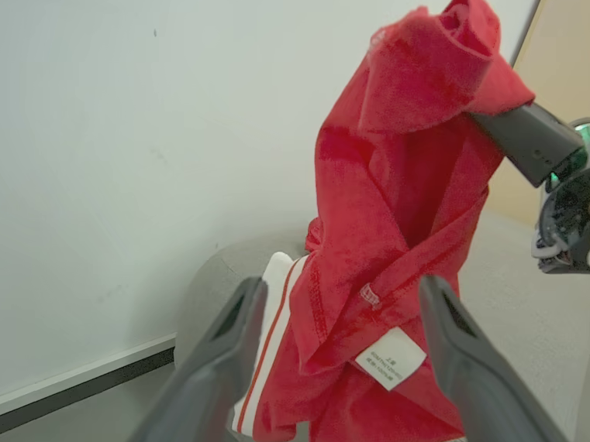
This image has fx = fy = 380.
farther from camera: pixel (544, 322) than pixel (177, 278)? Write 1 for yes and 0 for no. Answer: 0
depth from camera for pixel (308, 41)
A rough figure will do. Answer: Looks like 73 centimetres.
Out of pixel (152, 173) and pixel (394, 429), which is closer in? Answer: Pretty sure it's pixel (394, 429).
Pixel (284, 104) — depth? A rough figure will do. Answer: Somewhere near 75 centimetres.
